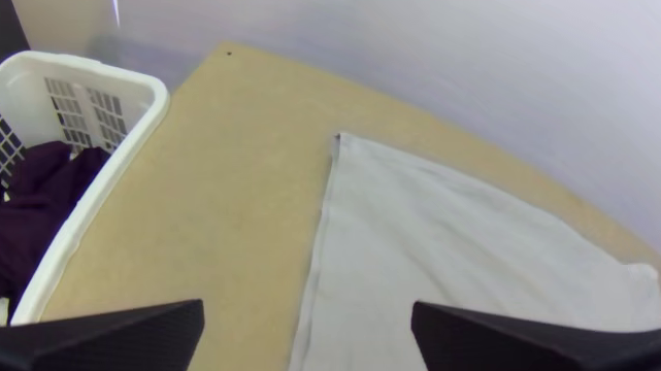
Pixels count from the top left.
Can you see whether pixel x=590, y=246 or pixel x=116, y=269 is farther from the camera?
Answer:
Pixel x=590, y=246.
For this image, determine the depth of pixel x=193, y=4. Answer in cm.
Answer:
59.4 centimeters.
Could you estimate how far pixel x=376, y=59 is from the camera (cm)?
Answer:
57.7 centimeters.
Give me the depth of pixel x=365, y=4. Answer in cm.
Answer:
50.9 centimeters.
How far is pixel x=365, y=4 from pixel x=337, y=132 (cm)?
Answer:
24.1 centimeters.
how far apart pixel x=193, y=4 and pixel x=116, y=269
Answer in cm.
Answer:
53.8 centimeters.
